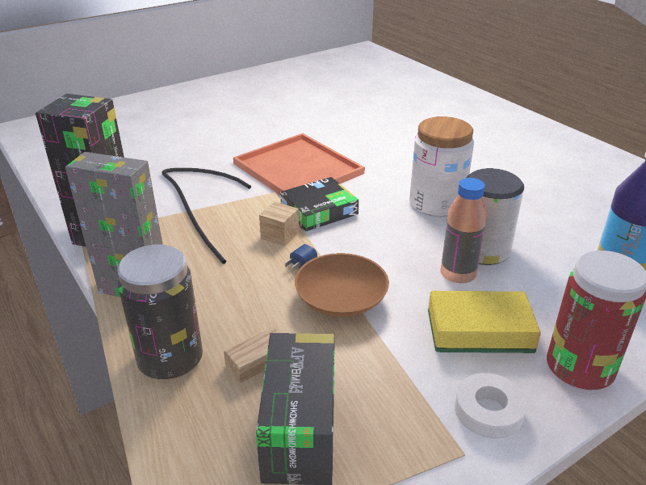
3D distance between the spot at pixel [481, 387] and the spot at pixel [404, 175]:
477 millimeters
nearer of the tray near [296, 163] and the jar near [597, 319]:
the jar
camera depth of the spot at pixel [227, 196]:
989 millimeters
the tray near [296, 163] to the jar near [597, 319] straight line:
593 millimeters
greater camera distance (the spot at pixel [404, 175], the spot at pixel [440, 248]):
the spot at pixel [404, 175]
